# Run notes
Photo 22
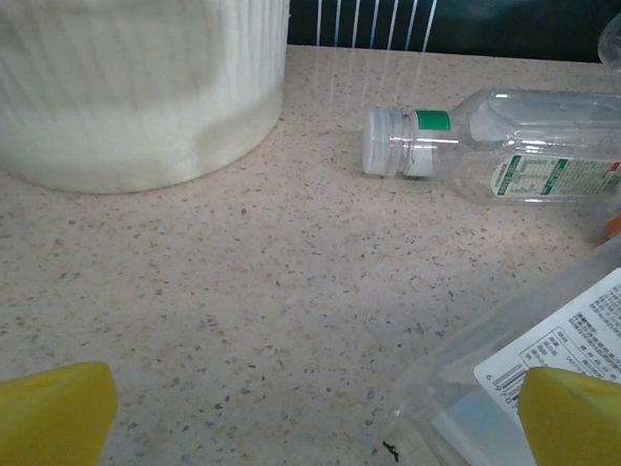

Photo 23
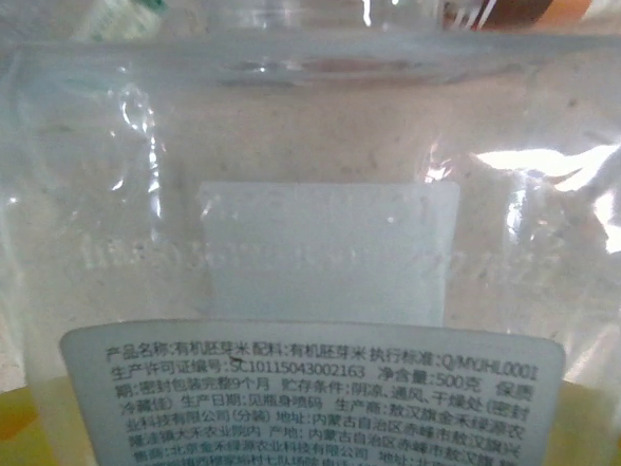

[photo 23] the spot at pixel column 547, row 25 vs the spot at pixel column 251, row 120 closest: the spot at pixel column 547, row 25
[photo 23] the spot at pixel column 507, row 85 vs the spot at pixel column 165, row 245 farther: the spot at pixel column 165, row 245
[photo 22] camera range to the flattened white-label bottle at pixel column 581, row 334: 139 millimetres
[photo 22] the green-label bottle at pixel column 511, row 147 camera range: 232 millimetres
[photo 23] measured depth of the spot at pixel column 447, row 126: 157 millimetres
